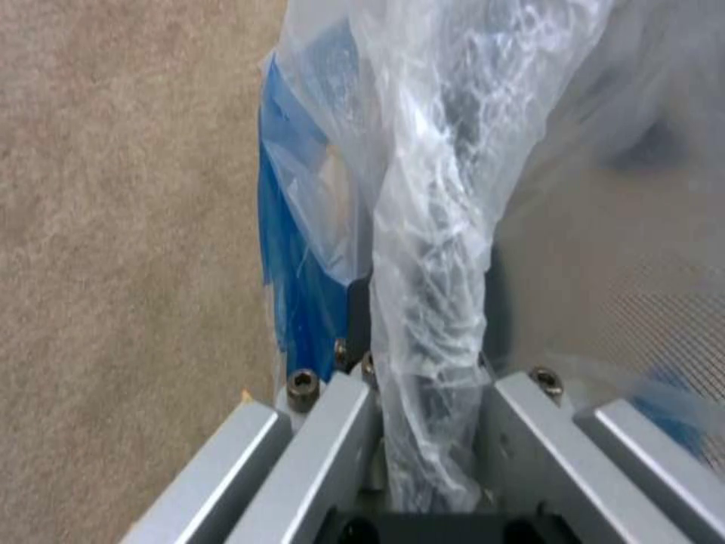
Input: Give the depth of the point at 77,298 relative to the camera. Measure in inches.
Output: It's roughly 14.0 inches from the lens.
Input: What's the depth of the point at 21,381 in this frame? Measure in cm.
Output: Maybe 33.7 centimeters.
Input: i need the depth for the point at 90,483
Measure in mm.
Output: I'd estimate 331 millimeters.
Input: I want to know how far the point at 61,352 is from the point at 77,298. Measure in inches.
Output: Around 1.6 inches, point to point.
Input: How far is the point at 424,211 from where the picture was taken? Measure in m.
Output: Approximately 0.086 meters.
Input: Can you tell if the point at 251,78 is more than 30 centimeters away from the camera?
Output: Yes
